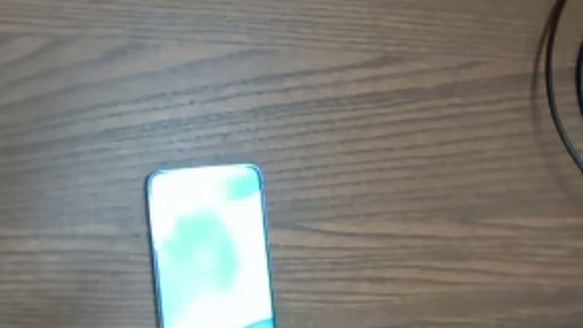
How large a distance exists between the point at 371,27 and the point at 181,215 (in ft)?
0.64

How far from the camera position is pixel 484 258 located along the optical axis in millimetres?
500

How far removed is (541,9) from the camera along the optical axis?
0.54m

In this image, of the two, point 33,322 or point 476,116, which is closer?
point 33,322

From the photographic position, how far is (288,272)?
1.457 ft

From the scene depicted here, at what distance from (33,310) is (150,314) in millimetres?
72

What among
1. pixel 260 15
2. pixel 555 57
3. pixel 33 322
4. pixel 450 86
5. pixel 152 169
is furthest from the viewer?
pixel 555 57

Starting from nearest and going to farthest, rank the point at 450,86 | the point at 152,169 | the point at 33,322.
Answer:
the point at 33,322 → the point at 152,169 → the point at 450,86

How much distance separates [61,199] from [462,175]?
11.30 inches

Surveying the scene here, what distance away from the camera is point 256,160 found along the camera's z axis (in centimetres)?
44.4

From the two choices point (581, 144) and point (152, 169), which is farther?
point (581, 144)

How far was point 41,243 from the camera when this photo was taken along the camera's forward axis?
389 millimetres

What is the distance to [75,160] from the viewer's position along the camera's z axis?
0.40 metres

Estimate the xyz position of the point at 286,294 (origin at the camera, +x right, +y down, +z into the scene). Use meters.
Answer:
(-0.005, 0.088, 0.442)

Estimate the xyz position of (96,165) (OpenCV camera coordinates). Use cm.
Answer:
(-12.4, 0.1, 40.5)

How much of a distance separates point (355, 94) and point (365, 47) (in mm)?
36

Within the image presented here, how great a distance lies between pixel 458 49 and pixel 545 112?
0.290 ft

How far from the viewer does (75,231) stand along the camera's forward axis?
397 millimetres

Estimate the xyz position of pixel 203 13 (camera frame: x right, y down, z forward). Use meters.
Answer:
(-0.060, -0.101, 0.441)

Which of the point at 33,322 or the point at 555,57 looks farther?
the point at 555,57

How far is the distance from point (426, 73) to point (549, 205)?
5.60 inches

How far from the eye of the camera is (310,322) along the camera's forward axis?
0.45 metres

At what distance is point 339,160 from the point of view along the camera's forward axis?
46.5cm
